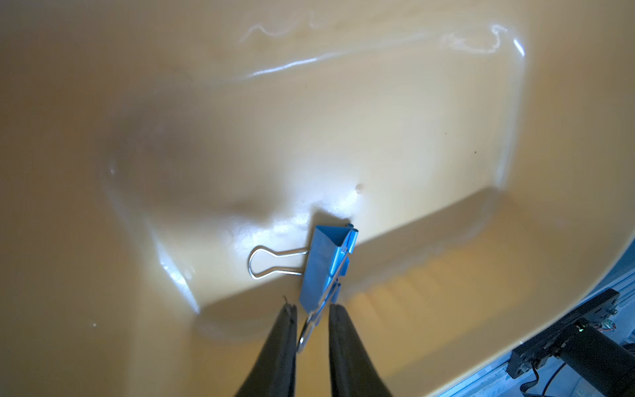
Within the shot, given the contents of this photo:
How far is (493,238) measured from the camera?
155 millimetres

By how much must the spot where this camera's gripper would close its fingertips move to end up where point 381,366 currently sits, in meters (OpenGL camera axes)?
(0.036, -0.036, -0.022)

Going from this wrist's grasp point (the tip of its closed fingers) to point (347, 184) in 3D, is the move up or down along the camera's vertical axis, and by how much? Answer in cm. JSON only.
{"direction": "up", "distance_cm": 5.4}

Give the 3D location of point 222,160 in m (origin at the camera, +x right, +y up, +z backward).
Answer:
(-0.041, 0.013, -0.099)

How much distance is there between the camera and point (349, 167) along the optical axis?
0.12 metres

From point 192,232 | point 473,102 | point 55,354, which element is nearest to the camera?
point 55,354

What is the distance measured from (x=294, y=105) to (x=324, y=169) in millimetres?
33

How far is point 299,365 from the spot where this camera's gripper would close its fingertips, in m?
0.05

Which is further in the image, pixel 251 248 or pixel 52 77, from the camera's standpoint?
pixel 251 248

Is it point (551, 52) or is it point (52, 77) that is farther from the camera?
point (551, 52)

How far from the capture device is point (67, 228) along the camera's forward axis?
0.248ft

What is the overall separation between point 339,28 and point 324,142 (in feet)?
0.14

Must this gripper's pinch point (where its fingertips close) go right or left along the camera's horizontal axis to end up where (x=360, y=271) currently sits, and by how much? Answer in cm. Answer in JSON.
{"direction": "right", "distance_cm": 3.2}

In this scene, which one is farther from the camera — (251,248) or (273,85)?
(251,248)

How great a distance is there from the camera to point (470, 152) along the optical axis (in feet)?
0.47

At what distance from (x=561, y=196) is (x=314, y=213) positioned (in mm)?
143

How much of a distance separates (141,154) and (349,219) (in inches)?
4.11

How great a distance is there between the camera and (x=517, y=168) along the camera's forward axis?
14.5 centimetres

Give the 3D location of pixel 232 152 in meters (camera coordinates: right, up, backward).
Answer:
(-0.036, 0.016, -0.099)

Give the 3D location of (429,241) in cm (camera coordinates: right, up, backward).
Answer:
(8.4, -3.4, -16.3)

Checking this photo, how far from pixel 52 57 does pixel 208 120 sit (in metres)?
0.05

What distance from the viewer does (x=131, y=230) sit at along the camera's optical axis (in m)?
0.10

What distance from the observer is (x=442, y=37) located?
0.11 m

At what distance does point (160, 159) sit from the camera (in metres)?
0.09

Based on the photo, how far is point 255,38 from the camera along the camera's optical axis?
84mm

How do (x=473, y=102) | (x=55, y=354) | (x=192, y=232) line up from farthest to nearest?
1. (x=473, y=102)
2. (x=192, y=232)
3. (x=55, y=354)

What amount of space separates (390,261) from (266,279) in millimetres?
87
